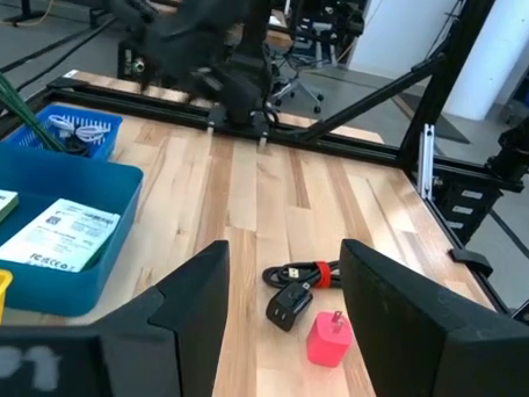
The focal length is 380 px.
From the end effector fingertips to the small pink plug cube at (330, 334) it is 27.9 centimetres.
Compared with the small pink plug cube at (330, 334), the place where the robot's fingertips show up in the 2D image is higher.
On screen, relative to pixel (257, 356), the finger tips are higher.
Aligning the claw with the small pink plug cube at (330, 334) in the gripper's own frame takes 6.1 centimetres to the right and 19.3 centimetres down.
